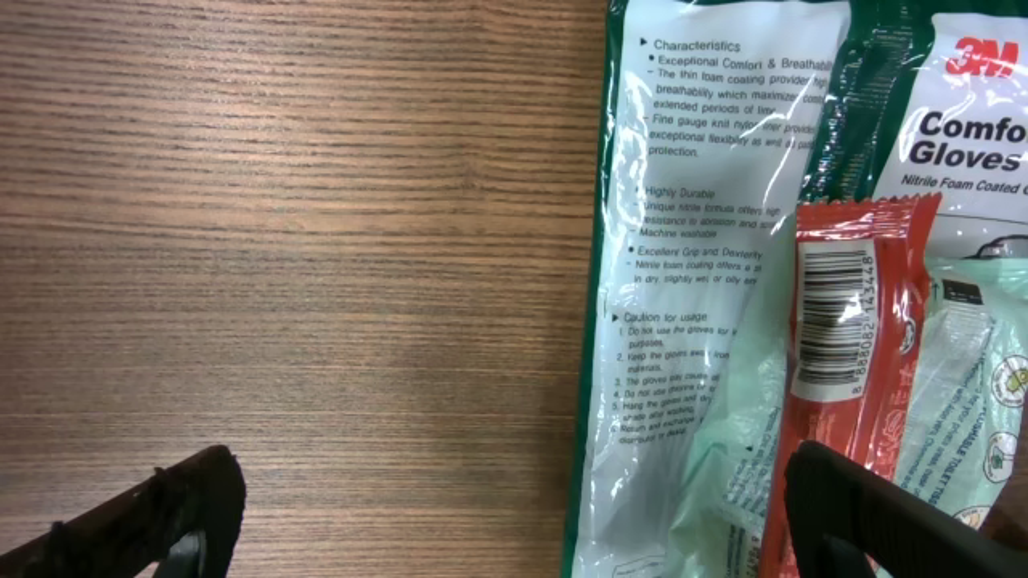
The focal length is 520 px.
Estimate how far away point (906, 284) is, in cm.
10.2
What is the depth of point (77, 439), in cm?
15.6
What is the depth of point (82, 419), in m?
0.155
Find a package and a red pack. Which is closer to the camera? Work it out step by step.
Package: at (715, 82), depth ≈ 12.4 cm
Red pack: at (861, 275), depth ≈ 9.8 cm
Depths: 9.8 < 12.4
Closer to the camera: red pack
